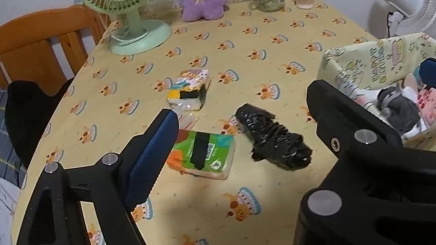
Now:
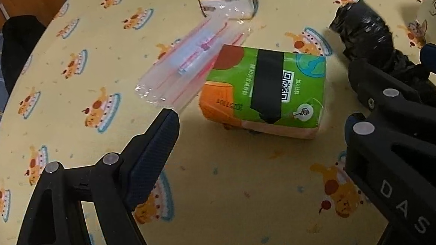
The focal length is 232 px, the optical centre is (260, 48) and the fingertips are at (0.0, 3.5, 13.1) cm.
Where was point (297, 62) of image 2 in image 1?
[217, 139]
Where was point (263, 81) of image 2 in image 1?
[197, 149]
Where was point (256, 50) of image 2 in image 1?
[195, 132]
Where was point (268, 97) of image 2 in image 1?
[199, 157]
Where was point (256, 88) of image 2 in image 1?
[194, 152]
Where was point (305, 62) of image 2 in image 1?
[220, 138]
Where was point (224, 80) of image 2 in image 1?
[178, 148]
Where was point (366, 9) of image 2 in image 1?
[250, 109]
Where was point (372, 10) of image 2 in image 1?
[256, 108]
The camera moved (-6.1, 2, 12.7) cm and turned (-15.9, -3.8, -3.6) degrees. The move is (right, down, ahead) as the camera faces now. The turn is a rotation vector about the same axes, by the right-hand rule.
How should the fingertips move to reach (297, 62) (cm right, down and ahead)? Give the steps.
Same point in image 1: (217, 139)
Lens distortion: too large to triangulate
Depth by eye ≈ 14.9 cm
Right of the camera = (x - centre x) · depth / focal length = (297 - 260) · 14.9 / 232 = 2.4 cm
Down from the camera = (y - centre y) · depth / focal length = (62 - 48) · 14.9 / 232 = 0.9 cm
From the fingertips = (right, down, depth) - fingertips = (2.4, 0.9, 14.9) - (0.0, 3.5, 13.1) = (2.4, -2.6, 1.8) cm
Between the fingers? no
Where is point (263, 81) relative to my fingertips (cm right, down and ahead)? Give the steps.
Same point in image 1: (197, 149)
Lens distortion: too large to triangulate
Depth by eye ≈ 13.9 cm
Right of the camera = (x - centre x) · depth / focal length = (263 - 260) · 13.9 / 232 = 0.2 cm
Down from the camera = (y - centre y) · depth / focal length = (81 - 48) · 13.9 / 232 = 2.0 cm
From the fingertips = (right, down, depth) - fingertips = (0.2, 2.0, 13.9) - (0.0, 3.5, 13.1) = (0.2, -1.5, 0.8) cm
Between the fingers? maybe
